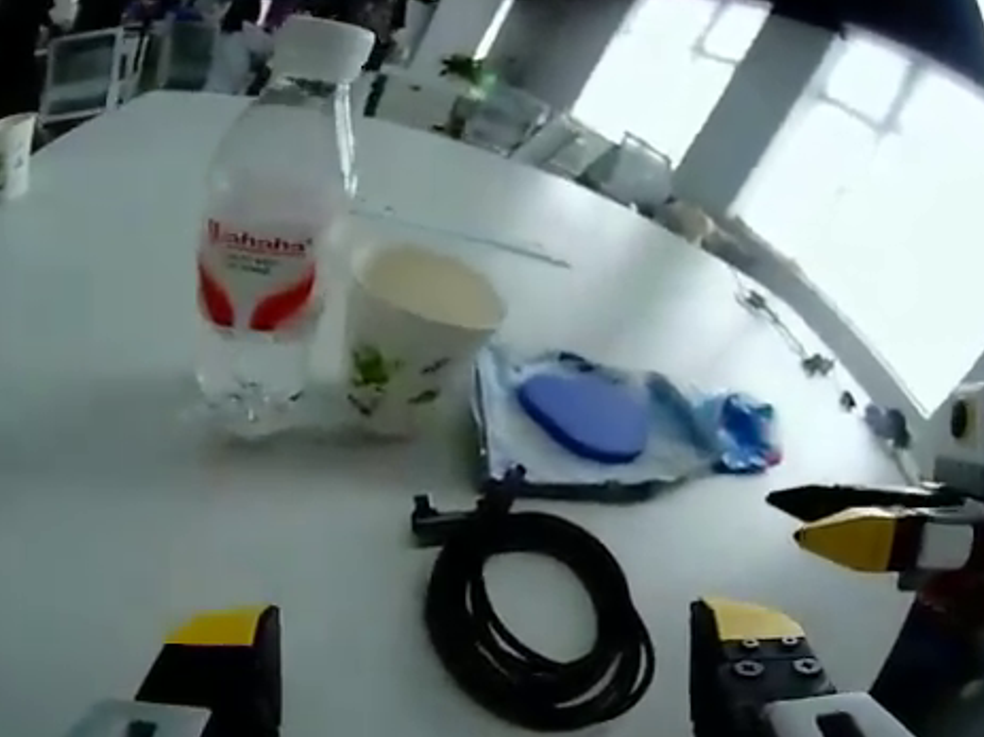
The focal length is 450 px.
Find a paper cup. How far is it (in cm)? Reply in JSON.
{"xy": [394, 372], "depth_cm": 19.3}
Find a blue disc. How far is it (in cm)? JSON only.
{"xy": [587, 415], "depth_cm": 29.6}
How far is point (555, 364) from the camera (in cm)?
34.0
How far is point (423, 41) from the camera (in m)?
3.952
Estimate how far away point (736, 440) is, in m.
0.382
